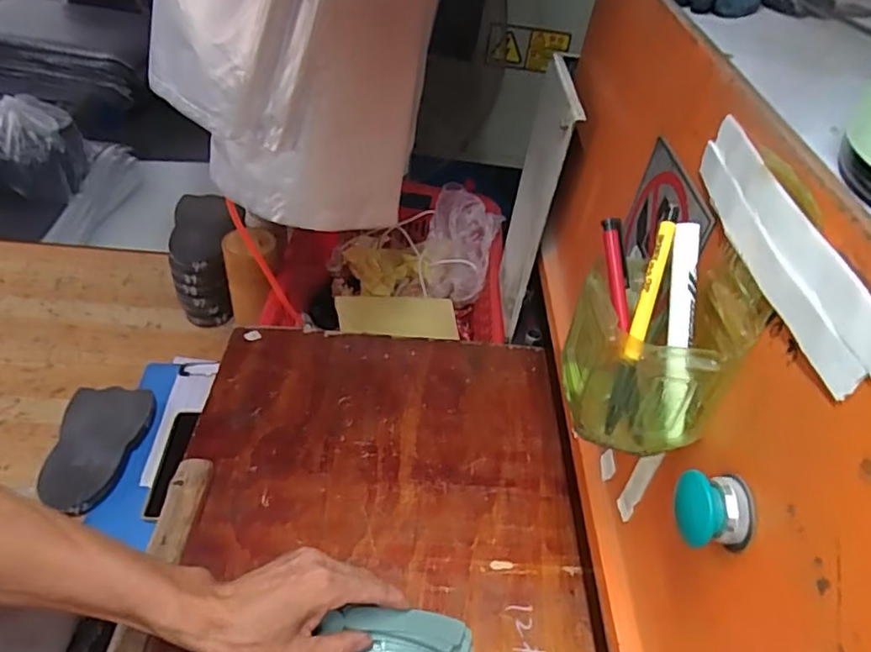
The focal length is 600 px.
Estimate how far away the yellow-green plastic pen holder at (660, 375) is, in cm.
34.8
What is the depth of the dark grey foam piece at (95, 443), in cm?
82.4
